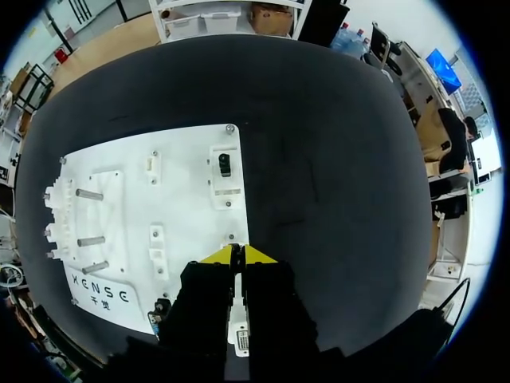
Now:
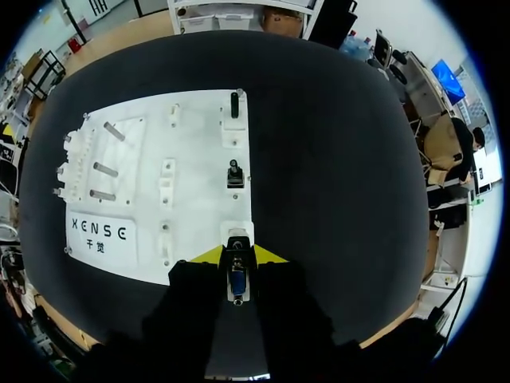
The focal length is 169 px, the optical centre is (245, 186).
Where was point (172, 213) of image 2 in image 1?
[170, 282]
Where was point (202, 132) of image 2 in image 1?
[188, 189]
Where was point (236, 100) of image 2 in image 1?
[225, 160]
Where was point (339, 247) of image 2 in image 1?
[343, 292]
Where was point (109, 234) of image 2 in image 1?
[111, 295]
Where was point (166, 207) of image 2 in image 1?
[162, 276]
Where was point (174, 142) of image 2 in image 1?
[157, 203]
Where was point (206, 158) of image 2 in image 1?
[197, 224]
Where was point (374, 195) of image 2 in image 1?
[382, 231]
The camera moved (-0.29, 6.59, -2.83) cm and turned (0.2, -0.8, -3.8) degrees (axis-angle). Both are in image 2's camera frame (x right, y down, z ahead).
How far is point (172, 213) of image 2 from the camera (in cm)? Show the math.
In image 1: (170, 282)
Lens distortion: too large to triangulate
Estimated depth ≈ 17.1 cm
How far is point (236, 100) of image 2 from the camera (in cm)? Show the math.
In image 1: (225, 160)
Lens distortion: too large to triangulate
Estimated depth ≈ 15.1 cm
